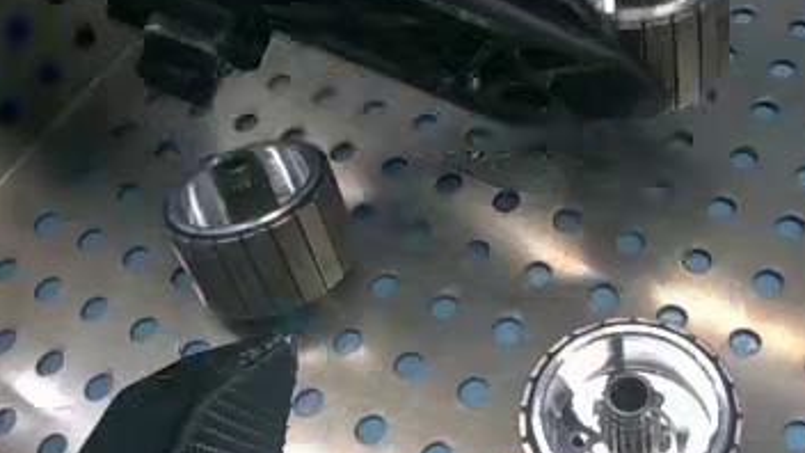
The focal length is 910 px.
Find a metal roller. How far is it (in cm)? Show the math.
Location: (259, 220)
Edge pixels: (179, 257), (341, 203)
Size in pixels = √((341 − 179)² + (257 − 203)²) = 171 px
True size ≈ 3.5 cm
Depth = focal length × true size ÷ size in pixels = 910 × 3.5 ÷ 171 = 18.6 cm
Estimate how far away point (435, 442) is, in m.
0.18
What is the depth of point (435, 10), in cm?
16.1
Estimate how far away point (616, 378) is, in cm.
15.2
